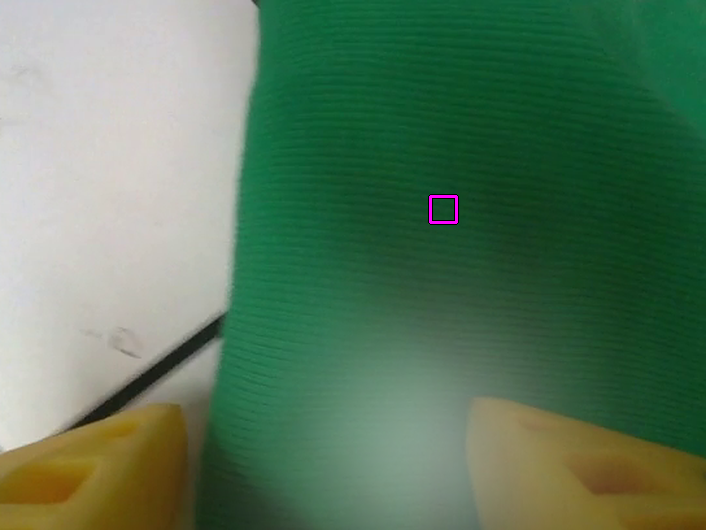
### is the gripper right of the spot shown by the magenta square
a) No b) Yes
a

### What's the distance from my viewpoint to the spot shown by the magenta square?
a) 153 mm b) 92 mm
b

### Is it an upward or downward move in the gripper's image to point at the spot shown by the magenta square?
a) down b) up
b

